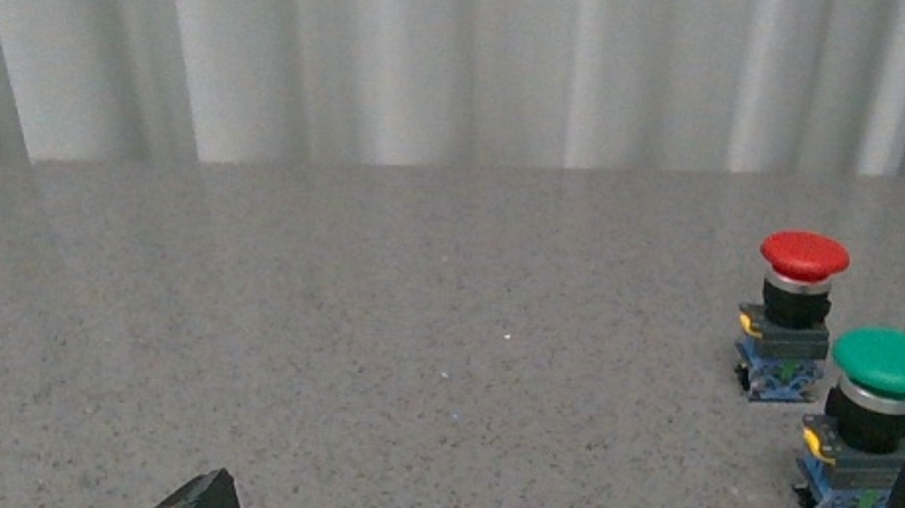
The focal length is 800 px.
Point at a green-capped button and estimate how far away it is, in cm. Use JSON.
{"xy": [892, 362], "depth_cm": 27.2}
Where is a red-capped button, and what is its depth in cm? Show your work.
Position in the image: (806, 256)
Edge pixels: (763, 257), (848, 257)
Apparent size = 848 − 763 = 85 px
True size ≈ 3.6 cm
Distance from the camera = focal length × true size ÷ apparent size = 800 × 3.6 ÷ 85 = 33.9 cm
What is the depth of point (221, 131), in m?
0.668
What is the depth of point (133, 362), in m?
0.404
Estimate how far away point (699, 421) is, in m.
0.365
